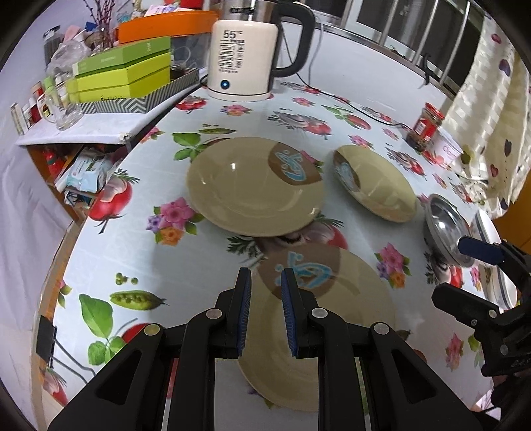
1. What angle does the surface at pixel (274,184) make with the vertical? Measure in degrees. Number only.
83
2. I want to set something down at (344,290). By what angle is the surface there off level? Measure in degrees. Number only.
10
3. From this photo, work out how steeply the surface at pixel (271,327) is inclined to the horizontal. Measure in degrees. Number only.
14
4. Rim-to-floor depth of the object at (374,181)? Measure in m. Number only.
0.013
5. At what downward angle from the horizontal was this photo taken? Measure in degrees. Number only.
53
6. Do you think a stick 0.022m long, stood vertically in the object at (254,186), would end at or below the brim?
Nope.
